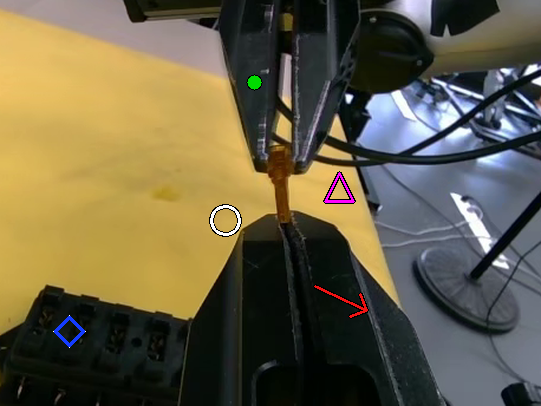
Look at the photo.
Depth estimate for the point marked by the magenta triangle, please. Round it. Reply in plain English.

As far as I can tell, the point marked by the magenta triangle is 39 centimeters from the camera.

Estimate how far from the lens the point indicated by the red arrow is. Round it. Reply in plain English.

Along the camera's viewing axis, the point indicated by the red arrow is 7 centimeters out.

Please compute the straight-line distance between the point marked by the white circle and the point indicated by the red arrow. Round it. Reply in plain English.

The point marked by the white circle and the point indicated by the red arrow sit about 25 centimeters from each other.

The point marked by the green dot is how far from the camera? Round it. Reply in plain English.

Seen from the camera, the point marked by the green dot lies at a depth of 10 centimeters.

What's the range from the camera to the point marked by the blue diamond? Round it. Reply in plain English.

The distance from the camera to the point marked by the blue diamond is 18 centimeters.

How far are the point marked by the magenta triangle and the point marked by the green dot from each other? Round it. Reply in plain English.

Taking depth into account, the point marked by the magenta triangle and the point marked by the green dot are 29 centimeters apart.

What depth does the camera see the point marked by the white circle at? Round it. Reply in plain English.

From the lens, the point marked by the white circle is about 31 centimeters away.

